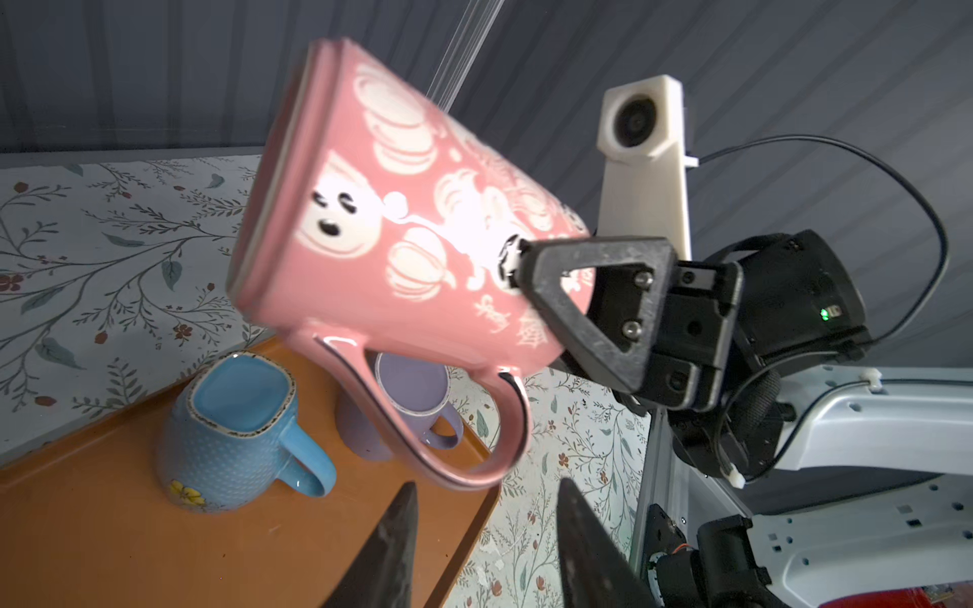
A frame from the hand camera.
What is the camera-relative position of the handle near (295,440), in inches, with the axes x right, y down, z forward?

[-5.0, 3.3, 8.8]

Camera-frame coordinates of the blue mug (x right, y down, z forward), in inches?

[-5.6, 2.9, 7.6]

